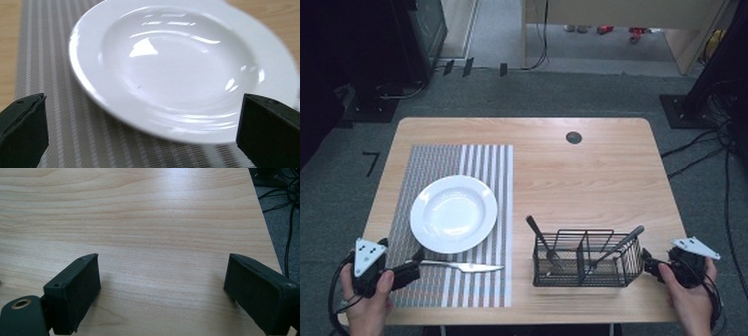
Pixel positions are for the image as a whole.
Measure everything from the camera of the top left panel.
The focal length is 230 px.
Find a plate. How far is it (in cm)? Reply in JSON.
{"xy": [184, 64], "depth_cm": 24.5}
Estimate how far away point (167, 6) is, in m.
0.27
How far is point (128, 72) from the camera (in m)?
0.23
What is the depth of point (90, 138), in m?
0.19
